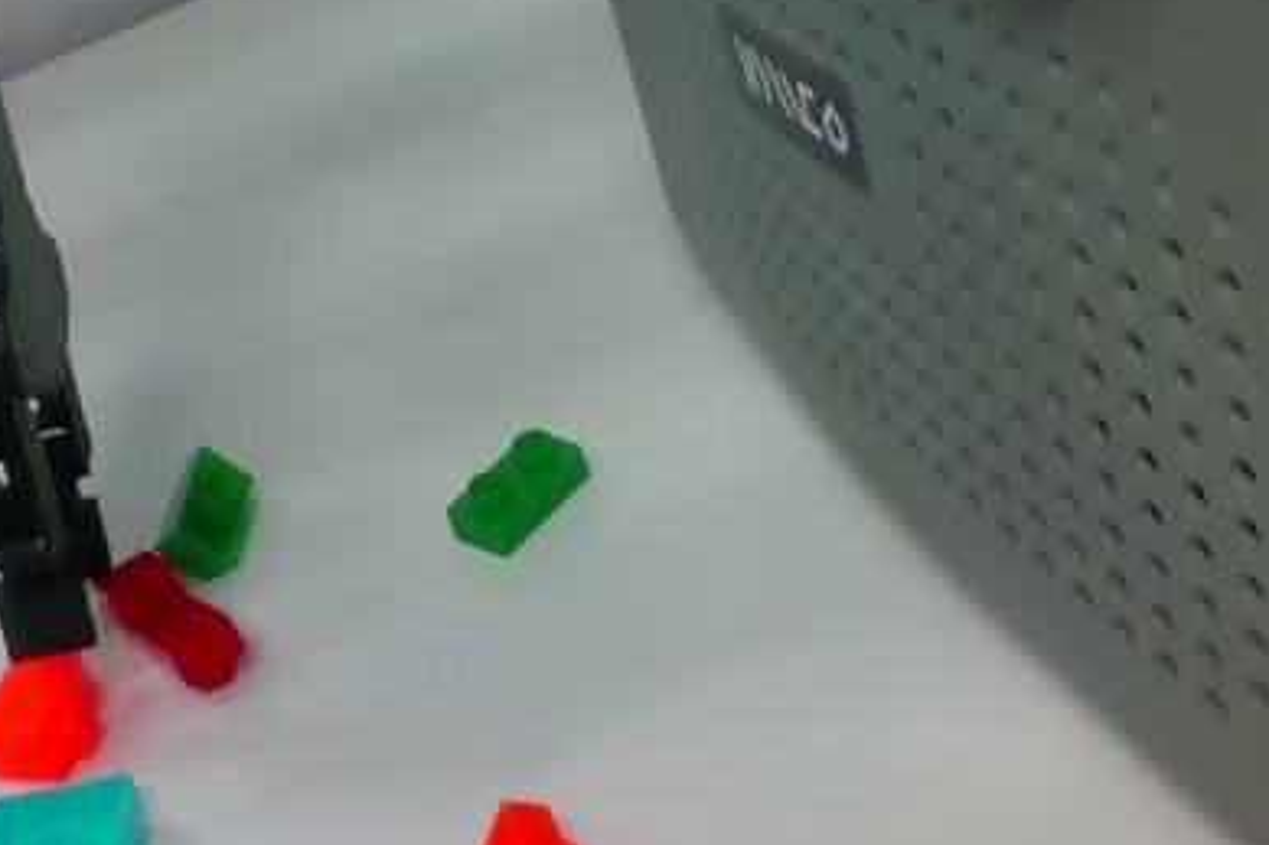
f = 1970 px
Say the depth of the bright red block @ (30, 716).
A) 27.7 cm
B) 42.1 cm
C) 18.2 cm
B) 42.1 cm
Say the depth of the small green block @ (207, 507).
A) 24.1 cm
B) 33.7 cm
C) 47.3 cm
C) 47.3 cm
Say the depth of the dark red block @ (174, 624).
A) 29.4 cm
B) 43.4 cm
B) 43.4 cm
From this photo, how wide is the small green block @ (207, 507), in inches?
0.8 in
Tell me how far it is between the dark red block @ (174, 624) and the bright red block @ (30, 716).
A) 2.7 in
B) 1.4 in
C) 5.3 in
B) 1.4 in
